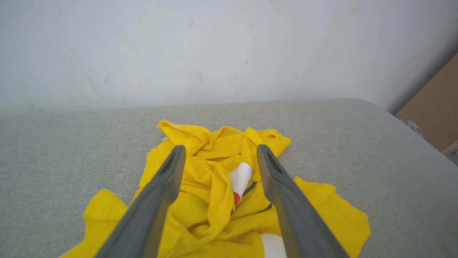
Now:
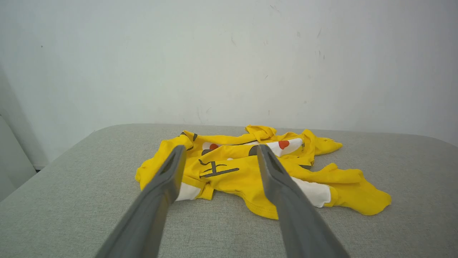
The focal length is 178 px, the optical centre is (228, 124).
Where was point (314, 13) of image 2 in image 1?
out of view
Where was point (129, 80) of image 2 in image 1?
out of view
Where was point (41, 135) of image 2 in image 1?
out of view
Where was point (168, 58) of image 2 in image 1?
out of view
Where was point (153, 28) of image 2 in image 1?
out of view
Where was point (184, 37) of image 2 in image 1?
out of view
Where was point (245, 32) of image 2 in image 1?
out of view
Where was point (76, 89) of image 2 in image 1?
out of view
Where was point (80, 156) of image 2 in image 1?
out of view
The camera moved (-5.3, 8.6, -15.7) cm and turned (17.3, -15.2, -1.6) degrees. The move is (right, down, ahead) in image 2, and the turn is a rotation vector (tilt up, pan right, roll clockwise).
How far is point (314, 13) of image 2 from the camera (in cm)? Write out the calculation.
Match in image 1: out of view, so can't triangulate
Estimated depth ≈ 50.4 cm
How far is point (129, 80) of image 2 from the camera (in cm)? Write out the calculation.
Match in image 1: out of view, so can't triangulate
Estimated depth ≈ 59.7 cm
